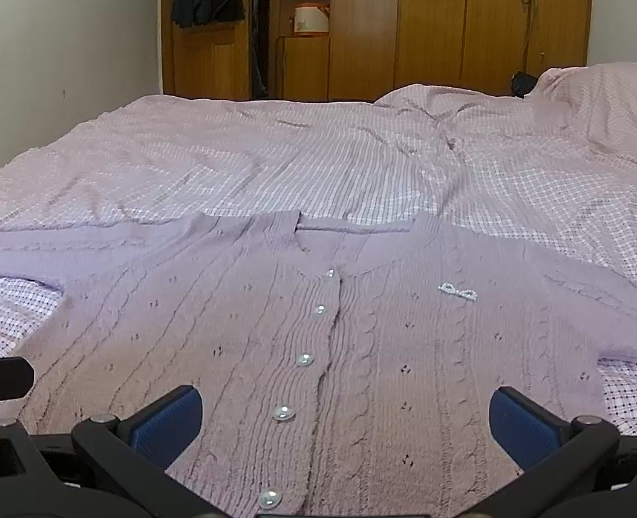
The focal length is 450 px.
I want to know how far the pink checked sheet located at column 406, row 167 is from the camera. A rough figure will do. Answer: I'd say 80 centimetres.
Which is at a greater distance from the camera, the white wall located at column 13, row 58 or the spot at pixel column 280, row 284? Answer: The white wall located at column 13, row 58 is further away.
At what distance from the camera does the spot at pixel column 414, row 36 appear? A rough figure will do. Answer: Looks like 266 centimetres.
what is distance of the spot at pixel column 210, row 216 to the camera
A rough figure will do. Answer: Estimated at 56 centimetres.
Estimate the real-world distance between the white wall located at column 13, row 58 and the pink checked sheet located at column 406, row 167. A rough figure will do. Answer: Around 247 centimetres, point to point.
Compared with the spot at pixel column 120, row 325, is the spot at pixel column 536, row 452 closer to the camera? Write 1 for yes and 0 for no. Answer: 1
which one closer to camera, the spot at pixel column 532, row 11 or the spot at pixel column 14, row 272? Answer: The spot at pixel column 14, row 272 is closest.
